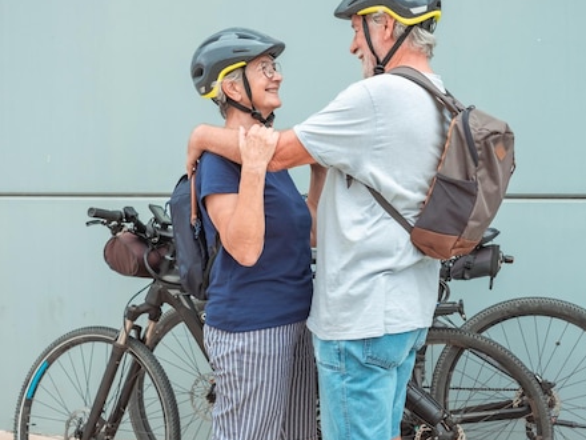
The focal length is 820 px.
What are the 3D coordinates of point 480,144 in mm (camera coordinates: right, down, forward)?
(520, -209, 2261)

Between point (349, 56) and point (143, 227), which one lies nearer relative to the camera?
point (143, 227)

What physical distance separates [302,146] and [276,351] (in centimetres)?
68

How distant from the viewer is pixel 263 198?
2.41 meters

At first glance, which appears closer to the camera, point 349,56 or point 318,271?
point 318,271

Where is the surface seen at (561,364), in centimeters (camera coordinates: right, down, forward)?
(125, 67, 377)

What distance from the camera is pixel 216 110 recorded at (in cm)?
410

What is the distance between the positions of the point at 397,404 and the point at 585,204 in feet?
5.35

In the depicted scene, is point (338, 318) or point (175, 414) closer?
point (338, 318)

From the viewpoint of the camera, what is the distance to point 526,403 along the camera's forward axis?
3241 mm

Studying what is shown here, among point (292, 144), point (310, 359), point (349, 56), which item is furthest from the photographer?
point (349, 56)

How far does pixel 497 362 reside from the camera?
319 centimetres

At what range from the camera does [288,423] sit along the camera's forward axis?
2.78 meters

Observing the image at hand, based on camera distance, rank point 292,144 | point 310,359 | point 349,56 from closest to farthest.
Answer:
point 292,144
point 310,359
point 349,56

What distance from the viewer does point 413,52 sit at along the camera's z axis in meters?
2.41

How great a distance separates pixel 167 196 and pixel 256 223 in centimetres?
192

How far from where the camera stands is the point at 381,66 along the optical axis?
2.43 meters

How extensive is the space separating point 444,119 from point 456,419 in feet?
4.63

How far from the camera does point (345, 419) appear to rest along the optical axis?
2.34 metres

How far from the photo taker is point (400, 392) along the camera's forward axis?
2.54m

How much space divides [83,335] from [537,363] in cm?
206

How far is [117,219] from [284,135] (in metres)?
1.10

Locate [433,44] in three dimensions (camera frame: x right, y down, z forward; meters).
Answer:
(0.42, -0.52, 2.43)
